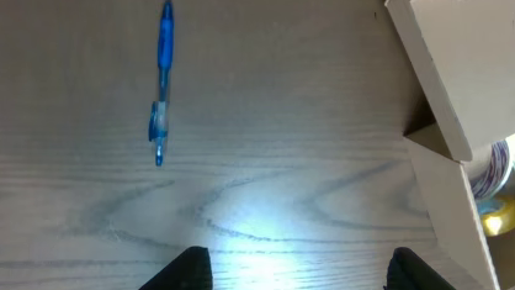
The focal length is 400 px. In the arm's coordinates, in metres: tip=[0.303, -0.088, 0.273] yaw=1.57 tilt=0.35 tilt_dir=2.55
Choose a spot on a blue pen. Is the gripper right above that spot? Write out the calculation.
Blue pen: at (158, 125)
Going straight down, the gripper lands at: (232, 113)
Gap right in the image: about -0.066 m
Gap up in the image: about -0.009 m
Image right, in the arm's axes = (cos(yaw), sin(yaw)) = (cos(1.57), sin(1.57)) = (0.001, 1.000)
Image up, in the arm's axes = (-sin(yaw), cos(yaw)) = (-1.000, 0.001)
Move = gap right * image right + gap up * image up = -0.066 * (0.001, 1.000) + (-0.009) * (-1.000, 0.001) = (0.009, -0.066) m
New position = tip + move = (0.303, -0.088) + (0.009, -0.066) = (0.312, -0.154) m
Length of the move = sqrt(0.009^2 + (-0.066)^2) = 0.067 m
Lined up (within 0.02 m)? 0.067 >= 0.02, so no
